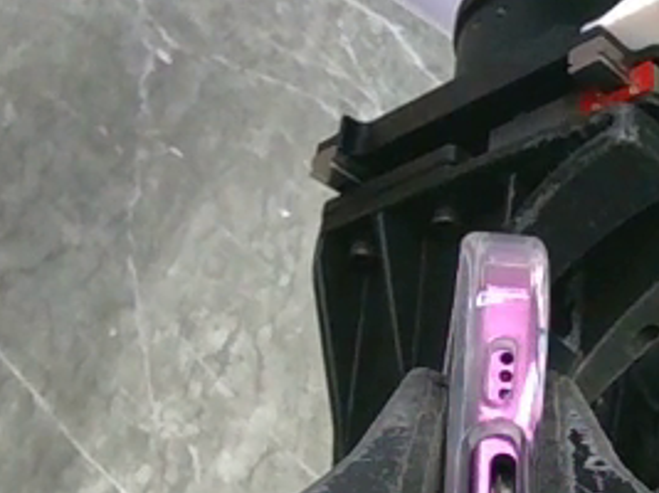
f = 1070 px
The surface at x=287, y=161 appears at a camera distance of 65.0 centimetres.
The estimated depth of the surface at x=386, y=393 from the camera is 24.9 centimetres.
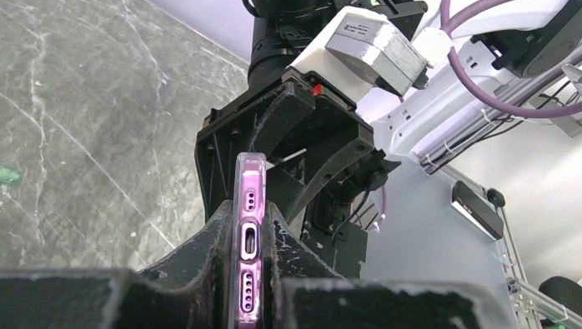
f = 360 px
The surface at x=483, y=279 appears at a camera distance of 77.4 centimetres.
The estimated depth of the surface at x=184, y=257 from the camera is 8.5 centimetres.
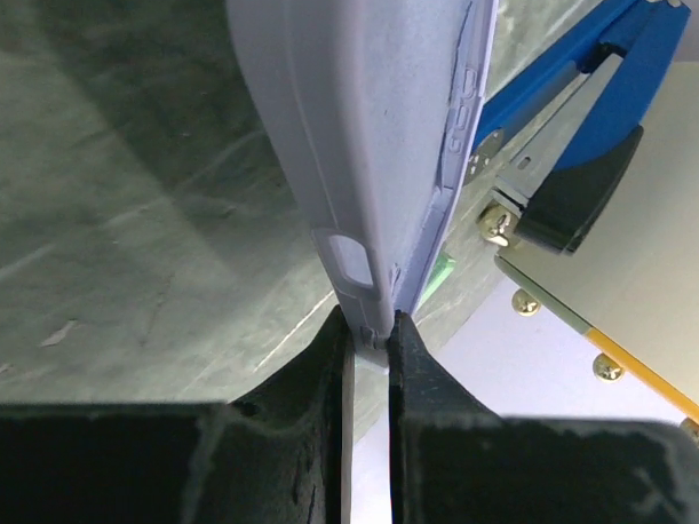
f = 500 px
The surface at x=165, y=144 appears at a camera distance of 8.7 centimetres.
The estimated depth of the surface at x=326, y=352 from the camera is 10.6 centimetres.
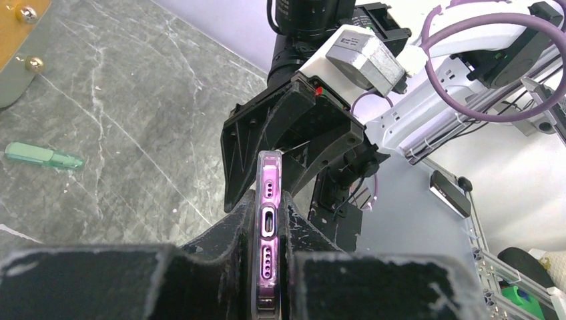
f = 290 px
The surface at x=133, y=149 appears at a camera distance of 47.2 centimetres.
The estimated depth of the surface at x=27, y=61 from the camera is 39.7 centimetres.
